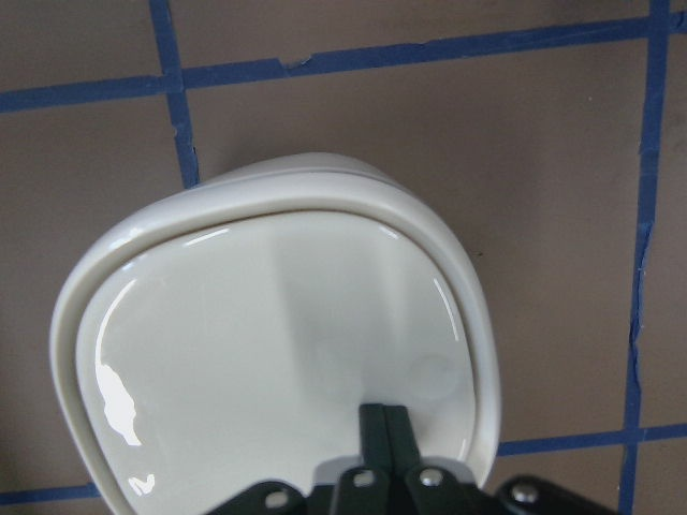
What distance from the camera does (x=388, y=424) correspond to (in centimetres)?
14.4

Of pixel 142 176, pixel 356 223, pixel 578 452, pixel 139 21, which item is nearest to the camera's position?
pixel 356 223

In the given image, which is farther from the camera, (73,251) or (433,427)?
(73,251)

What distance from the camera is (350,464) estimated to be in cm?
15.8

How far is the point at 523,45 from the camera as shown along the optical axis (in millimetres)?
246

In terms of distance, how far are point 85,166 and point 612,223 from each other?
28.3 centimetres

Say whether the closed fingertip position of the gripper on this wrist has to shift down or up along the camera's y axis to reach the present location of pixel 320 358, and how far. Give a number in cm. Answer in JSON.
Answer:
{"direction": "up", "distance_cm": 2.8}

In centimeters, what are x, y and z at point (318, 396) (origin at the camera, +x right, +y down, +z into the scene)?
(-0.8, 4.2, 15.1)

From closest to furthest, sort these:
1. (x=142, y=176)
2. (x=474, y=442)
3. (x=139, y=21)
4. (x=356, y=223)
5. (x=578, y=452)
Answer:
(x=356, y=223)
(x=474, y=442)
(x=139, y=21)
(x=142, y=176)
(x=578, y=452)

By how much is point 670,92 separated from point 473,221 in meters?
0.117

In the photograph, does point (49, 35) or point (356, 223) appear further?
point (49, 35)

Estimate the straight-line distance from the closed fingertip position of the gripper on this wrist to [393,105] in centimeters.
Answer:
16.4

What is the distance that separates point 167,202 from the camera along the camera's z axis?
0.454 feet

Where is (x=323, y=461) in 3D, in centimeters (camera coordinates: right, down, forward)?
(-0.7, 6.5, 15.8)

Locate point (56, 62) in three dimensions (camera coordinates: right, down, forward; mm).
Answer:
(-143, -96, 245)

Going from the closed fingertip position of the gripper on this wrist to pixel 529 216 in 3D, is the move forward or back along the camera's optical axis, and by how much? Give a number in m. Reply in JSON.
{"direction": "forward", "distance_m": 0.110}

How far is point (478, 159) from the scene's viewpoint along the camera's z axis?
261mm

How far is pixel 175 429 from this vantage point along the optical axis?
0.499 ft

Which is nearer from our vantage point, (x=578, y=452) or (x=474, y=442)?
(x=474, y=442)

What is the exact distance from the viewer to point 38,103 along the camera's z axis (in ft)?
0.821

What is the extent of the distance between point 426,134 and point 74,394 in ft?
0.637

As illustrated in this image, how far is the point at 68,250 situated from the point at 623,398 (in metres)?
0.334

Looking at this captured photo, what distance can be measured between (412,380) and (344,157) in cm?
14.0

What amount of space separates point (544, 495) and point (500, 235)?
0.185 meters

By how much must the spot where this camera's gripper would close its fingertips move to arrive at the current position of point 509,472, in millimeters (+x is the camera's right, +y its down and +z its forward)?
(92, 78, 155)

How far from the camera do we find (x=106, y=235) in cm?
14.1

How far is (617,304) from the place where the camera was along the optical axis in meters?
0.285
